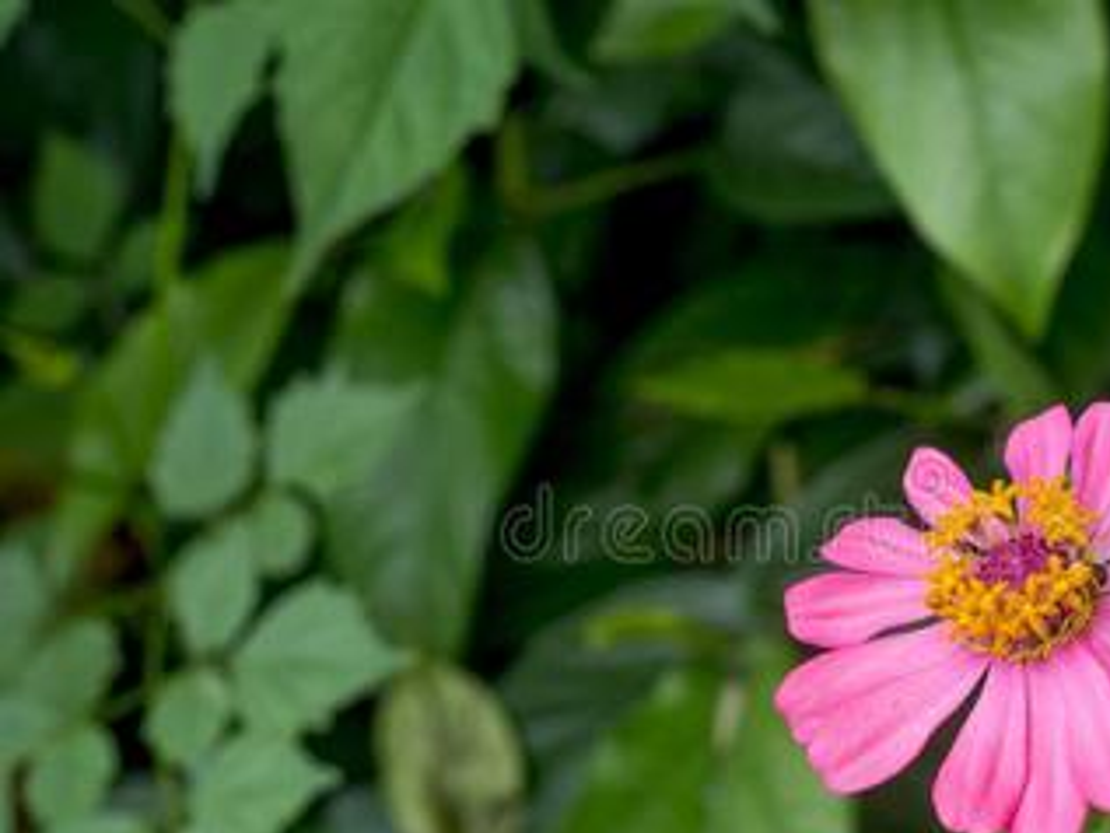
[INFO] the flower disc florets @ x=1013, y=568 camera range: 35.4 cm
[INFO] the pink petal @ x=880, y=705 camera depth: 33.9 cm
[INFO] the pink zinnia flower @ x=1038, y=628 observed depth: 34.7 cm
[INFO] 3D distance between the pink petal @ x=880, y=705 and the pink zinnia flower @ x=1038, y=628: 1.9 cm
[INFO] depth reading for the spot at pixel x=1048, y=747: 32.9 cm
[INFO] the spot at pixel x=821, y=617 depth estimate: 34.6 cm
[INFO] the flower disc florets @ x=1013, y=568 distance from the spot at pixel x=1048, y=747: 3.1 cm
[INFO] the spot at pixel x=1013, y=568 → the spot at pixel x=821, y=617 length: 2.2 cm
